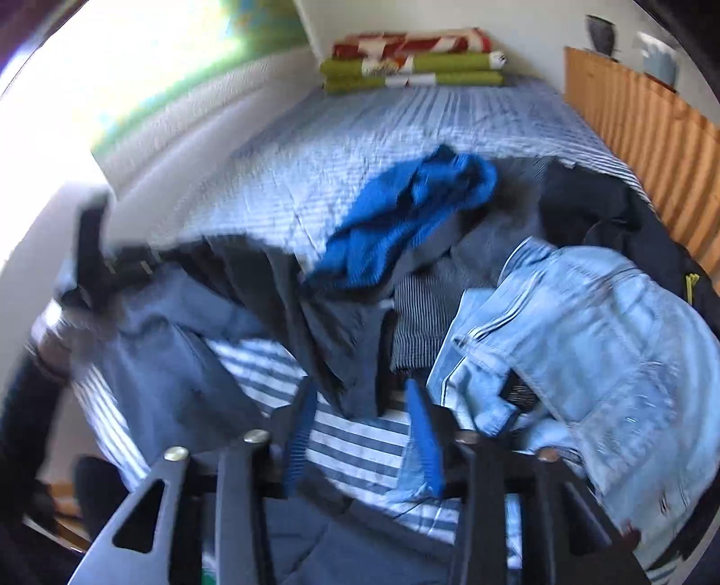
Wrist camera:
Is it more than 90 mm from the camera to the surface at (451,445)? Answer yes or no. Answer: No.
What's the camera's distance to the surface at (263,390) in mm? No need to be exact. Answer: 310
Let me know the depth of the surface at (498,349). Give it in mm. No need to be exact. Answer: 154
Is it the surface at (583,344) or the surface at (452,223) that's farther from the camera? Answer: surface at (452,223)
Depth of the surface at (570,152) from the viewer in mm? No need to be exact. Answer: 411
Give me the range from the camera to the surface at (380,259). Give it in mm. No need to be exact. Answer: 327
